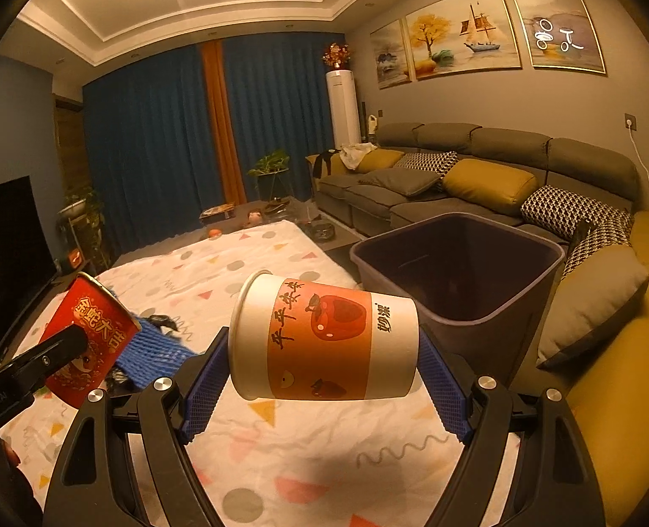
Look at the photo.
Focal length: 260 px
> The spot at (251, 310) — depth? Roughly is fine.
0.1 m
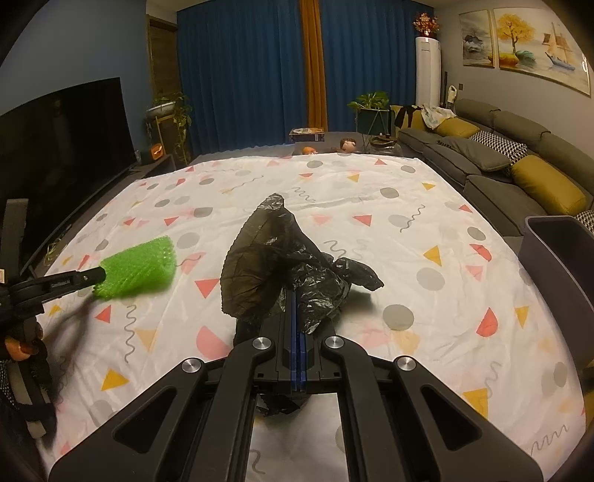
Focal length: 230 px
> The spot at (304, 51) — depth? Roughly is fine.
2.2 m
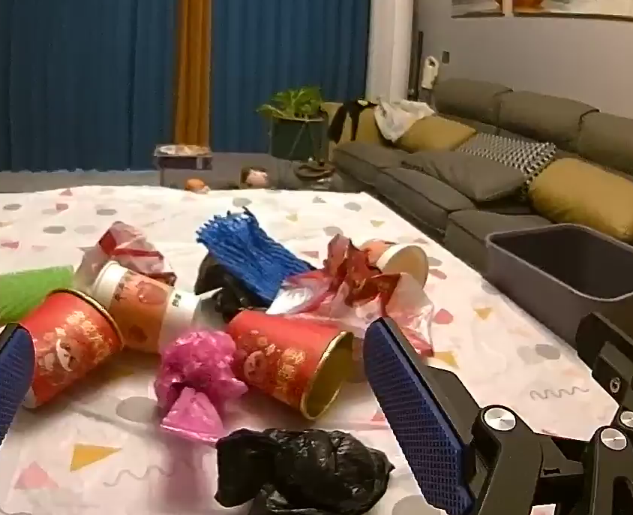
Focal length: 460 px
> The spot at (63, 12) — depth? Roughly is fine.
2.5 m
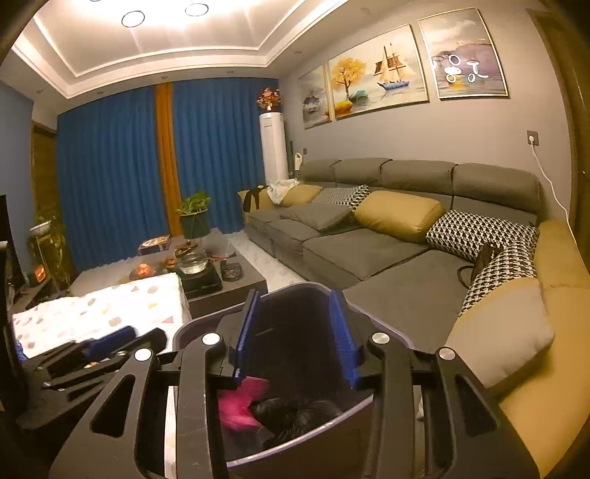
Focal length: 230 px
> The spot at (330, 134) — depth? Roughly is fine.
2.5 m
